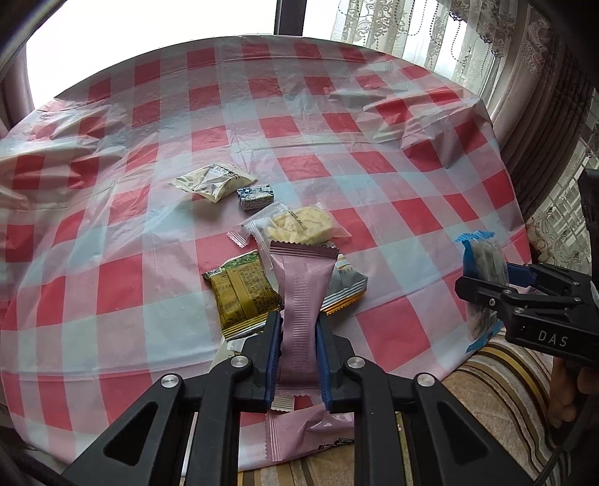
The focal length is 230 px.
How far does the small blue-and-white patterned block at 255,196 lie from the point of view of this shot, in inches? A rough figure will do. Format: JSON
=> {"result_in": 9}
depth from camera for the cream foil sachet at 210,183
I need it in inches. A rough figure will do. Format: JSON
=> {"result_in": 9}
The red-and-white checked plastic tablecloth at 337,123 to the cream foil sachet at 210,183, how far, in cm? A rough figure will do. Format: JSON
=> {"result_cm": 25}
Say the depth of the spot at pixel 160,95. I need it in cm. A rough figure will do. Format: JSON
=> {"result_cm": 29}
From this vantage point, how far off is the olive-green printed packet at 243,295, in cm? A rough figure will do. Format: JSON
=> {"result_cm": 16}
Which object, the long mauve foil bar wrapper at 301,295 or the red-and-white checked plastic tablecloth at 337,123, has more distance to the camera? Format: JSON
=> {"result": "red-and-white checked plastic tablecloth"}
